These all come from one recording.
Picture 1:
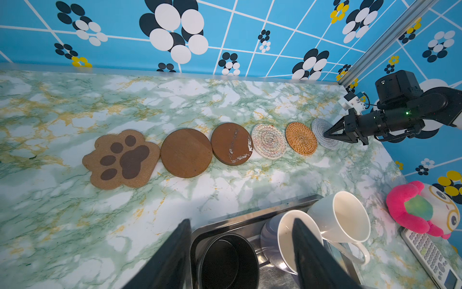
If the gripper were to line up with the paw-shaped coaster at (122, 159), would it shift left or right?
Left.
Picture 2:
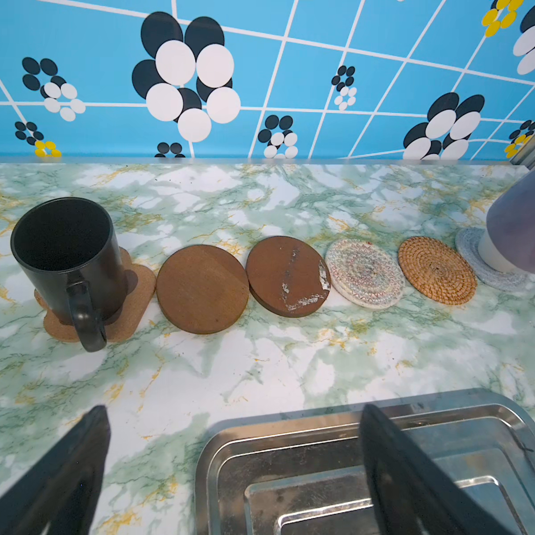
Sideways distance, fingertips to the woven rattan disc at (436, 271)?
Right 0.289 m.
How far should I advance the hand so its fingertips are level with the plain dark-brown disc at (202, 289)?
0.233 m.
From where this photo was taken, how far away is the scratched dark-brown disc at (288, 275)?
0.377 m.
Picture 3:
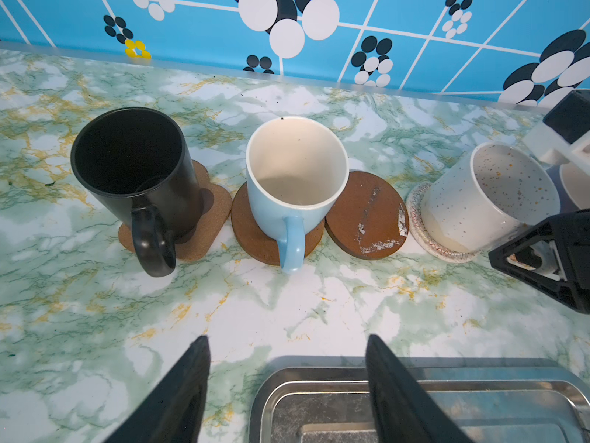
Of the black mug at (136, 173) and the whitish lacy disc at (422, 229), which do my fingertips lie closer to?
The black mug.
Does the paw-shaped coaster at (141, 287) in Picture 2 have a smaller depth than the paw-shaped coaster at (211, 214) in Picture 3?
No.
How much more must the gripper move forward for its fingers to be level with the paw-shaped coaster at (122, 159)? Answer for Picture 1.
0.205 m.
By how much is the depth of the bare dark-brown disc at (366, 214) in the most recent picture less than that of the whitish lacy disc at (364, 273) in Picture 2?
0.095 m.
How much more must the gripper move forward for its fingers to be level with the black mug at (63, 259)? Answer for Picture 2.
0.217 m.
